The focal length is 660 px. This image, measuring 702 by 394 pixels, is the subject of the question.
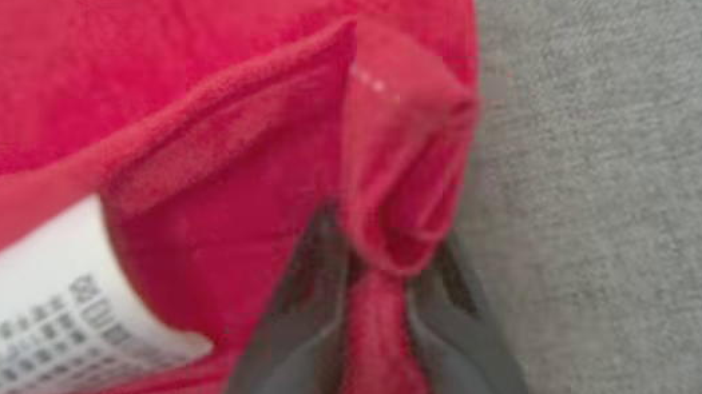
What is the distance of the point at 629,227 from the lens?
0.303 ft

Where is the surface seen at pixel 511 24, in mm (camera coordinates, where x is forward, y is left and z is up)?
(102, -25, 27)

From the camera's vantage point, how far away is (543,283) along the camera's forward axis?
0.304 ft

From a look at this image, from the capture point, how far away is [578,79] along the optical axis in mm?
99

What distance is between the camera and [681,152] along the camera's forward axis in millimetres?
94

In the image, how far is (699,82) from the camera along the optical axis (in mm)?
96

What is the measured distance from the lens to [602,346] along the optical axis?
9.0 centimetres

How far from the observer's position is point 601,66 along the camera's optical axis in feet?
0.323

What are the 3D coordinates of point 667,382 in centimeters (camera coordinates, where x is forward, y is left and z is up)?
(8.7, -4.4, -2.6)

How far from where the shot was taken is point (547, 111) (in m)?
0.098

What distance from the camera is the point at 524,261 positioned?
94 millimetres

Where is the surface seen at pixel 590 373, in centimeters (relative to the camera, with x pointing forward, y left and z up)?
(8.9, -3.4, -2.5)

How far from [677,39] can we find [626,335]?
1.82 inches
